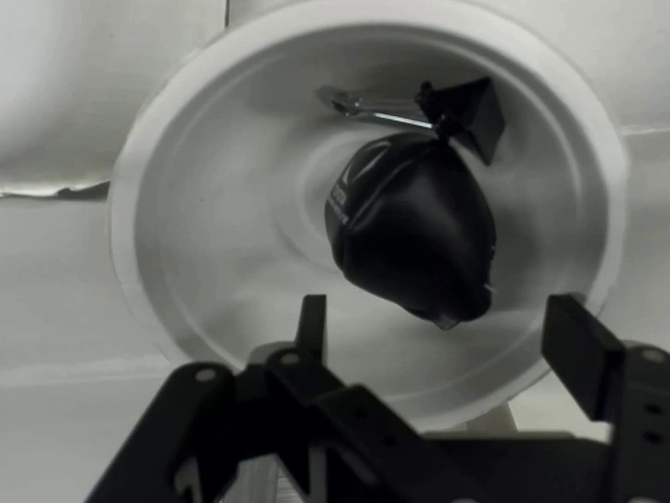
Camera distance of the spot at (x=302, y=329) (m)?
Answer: 0.136
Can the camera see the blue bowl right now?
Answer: No
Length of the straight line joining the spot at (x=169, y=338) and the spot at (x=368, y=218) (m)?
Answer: 0.077
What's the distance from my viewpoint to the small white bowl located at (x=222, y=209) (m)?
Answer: 0.182
